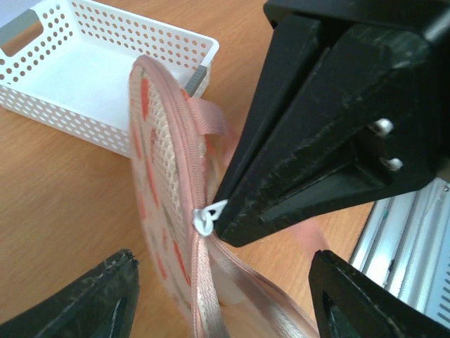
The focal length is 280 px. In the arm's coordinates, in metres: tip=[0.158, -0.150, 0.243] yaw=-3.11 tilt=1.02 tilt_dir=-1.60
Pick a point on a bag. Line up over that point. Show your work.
Bag: pixel (213, 288)
Where the gripper would land: (223, 268)
Error right in the image ≈ -0.003 m
Error up in the image ≈ -0.007 m
Image right, in the arm's axes = (cos(yaw), sin(yaw)) = (cos(-3.11), sin(-3.11)) = (-1.000, -0.032)
Image up, in the arm's axes = (-sin(yaw), cos(yaw)) = (0.032, -1.000)
Move = error right · image right + error up · image up = -0.003 · (-1.000, -0.032) + (-0.007) · (0.032, -1.000) = (0.003, 0.007) m
Goal = tip + move = (0.158, -0.150) + (0.003, 0.007) = (0.161, -0.143) m
Length of the move = √(0.003² + 0.007²) = 0.008 m
Lined up to begin with (within 0.02 m)? 0.008 < 0.02, so yes
